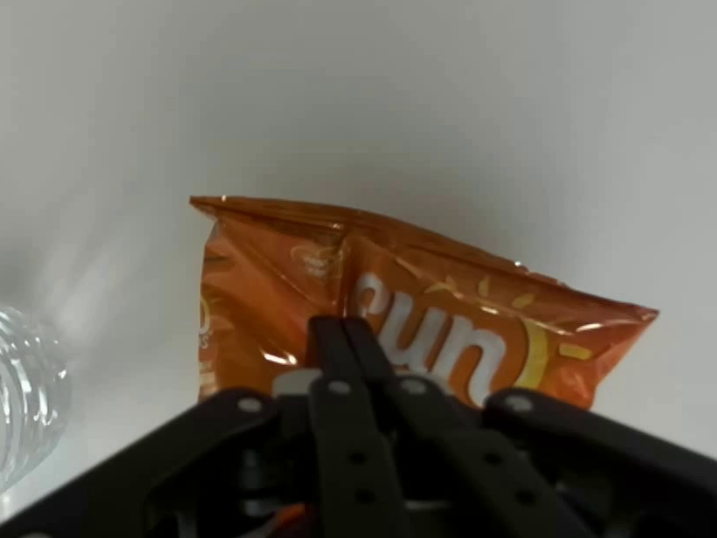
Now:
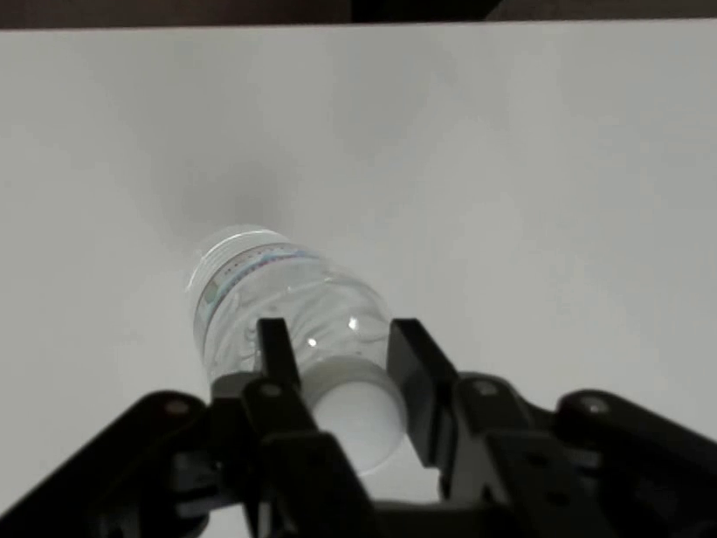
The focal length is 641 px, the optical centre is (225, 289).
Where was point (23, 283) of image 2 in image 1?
out of view
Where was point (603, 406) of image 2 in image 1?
on the gripper
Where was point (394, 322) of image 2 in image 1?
on the gripper
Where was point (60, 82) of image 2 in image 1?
out of view
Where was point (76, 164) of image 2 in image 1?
out of view
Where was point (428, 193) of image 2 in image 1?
out of view
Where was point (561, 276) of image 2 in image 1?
out of view
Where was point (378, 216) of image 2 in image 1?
out of view
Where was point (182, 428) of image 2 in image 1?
on the gripper
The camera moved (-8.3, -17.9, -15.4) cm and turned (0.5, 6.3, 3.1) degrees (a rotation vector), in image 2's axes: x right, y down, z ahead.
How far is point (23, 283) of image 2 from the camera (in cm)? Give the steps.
Match in image 1: out of view, so can't triangulate
Estimated depth ≈ 37.9 cm
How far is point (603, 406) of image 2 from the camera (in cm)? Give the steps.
Match in image 1: it moves with the camera, so can't triangulate
Estimated depth ≈ 11.8 cm
